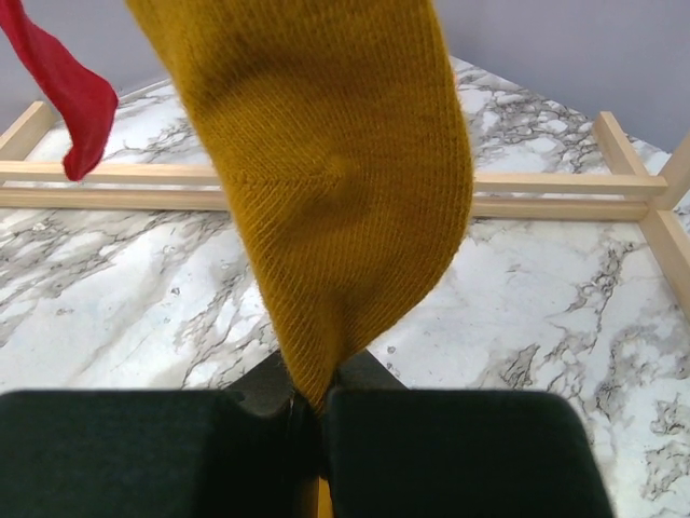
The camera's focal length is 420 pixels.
shallower of the surface at x=118, y=212 and the surface at x=378, y=236 ... surface at x=378, y=236
mustard sock (x, y) ... x=335, y=183
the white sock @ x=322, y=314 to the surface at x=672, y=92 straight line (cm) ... no white sock in this image
